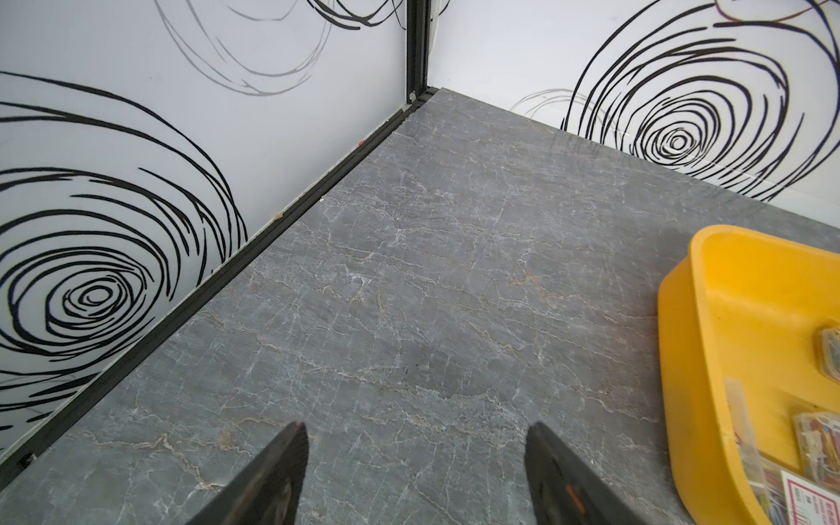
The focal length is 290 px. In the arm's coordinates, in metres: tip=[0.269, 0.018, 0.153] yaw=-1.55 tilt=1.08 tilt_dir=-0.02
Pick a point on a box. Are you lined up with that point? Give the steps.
Box: pixel (681, 327)
Where the gripper would land if lowered straight down: (403, 461)
Offset right in the image ~ 0.219 m
Offset up in the image ~ 0.082 m
Image right, in the arm's axes = (cos(yaw), sin(yaw)) = (cos(-1.55), sin(-1.55)) = (0.021, -1.000)
Image up, in the arm's axes = (-sin(yaw), cos(yaw)) = (1.000, 0.021)
Move = offset right * image right + offset up * image up = 0.219 * (0.021, -1.000) + 0.082 * (1.000, 0.021) = (0.087, -0.217) m
Goal = tip + move = (0.269, 0.018) + (0.087, -0.217) = (0.356, -0.199) m
Distance to move = sqrt(0.087**2 + (-0.217)**2) = 0.234 m
Lined up (within 0.02 m)? 0.234 >= 0.02, so no
